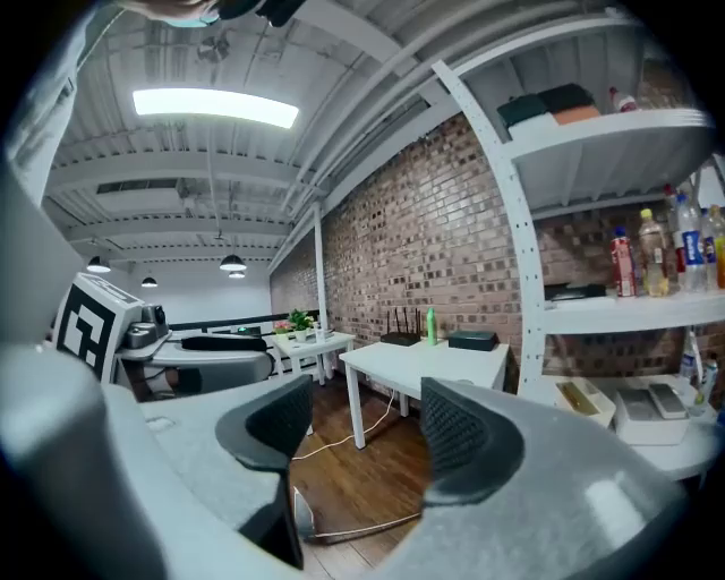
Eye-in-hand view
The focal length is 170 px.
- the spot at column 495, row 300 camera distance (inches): 32.8
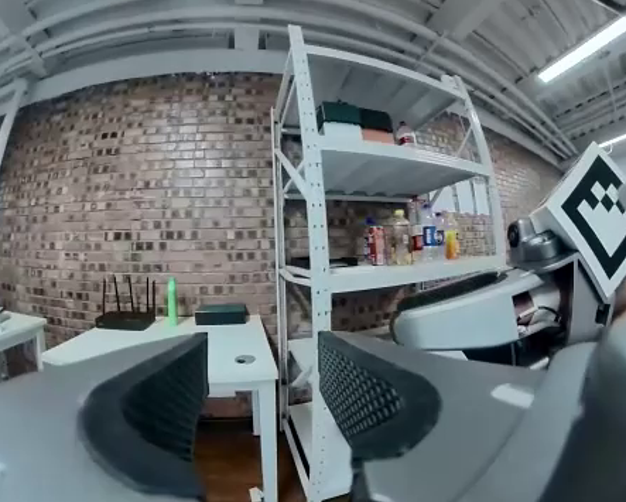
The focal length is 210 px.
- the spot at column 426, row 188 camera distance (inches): 46.5
